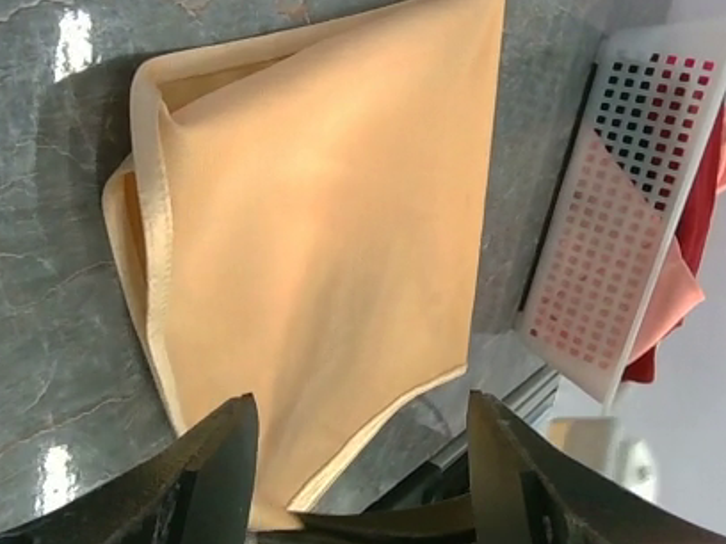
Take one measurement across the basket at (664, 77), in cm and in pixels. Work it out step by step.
Actual size ≈ 28.6 cm
Edge pixels: (544, 358), (699, 22)
Size in pixels = √((699 − 544)² + (358 − 22)²) = 370 px
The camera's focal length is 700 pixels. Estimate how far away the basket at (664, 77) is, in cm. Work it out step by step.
Distance from the camera = focal length × actual size ÷ size in pixels = 700 × 28.6 ÷ 370 = 54.1 cm
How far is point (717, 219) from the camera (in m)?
0.775
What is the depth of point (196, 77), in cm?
21.7
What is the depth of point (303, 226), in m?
0.289
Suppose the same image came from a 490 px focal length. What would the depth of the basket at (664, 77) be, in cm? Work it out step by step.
Distance from the camera = focal length × actual size ÷ size in pixels = 490 × 28.6 ÷ 370 = 37.9 cm
